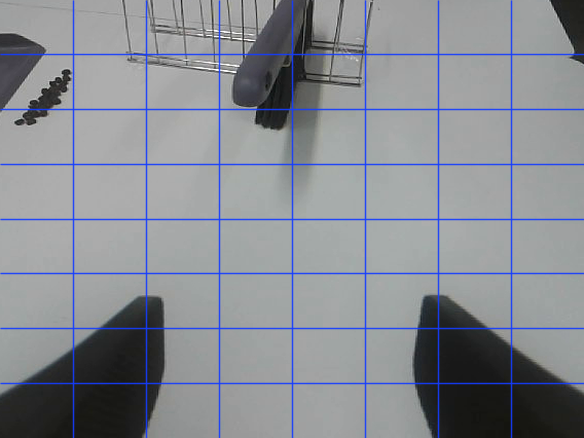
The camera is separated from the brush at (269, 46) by 0.46 m.
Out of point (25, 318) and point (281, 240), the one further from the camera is point (281, 240).
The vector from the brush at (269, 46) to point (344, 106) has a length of 0.17 m.
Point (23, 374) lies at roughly 0.37 m from the camera.
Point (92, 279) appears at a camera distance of 0.43 m.
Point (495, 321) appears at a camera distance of 0.42 m.
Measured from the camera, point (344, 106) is 0.61 m away.
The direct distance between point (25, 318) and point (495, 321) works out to 0.37 m.
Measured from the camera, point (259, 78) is 0.41 m away.
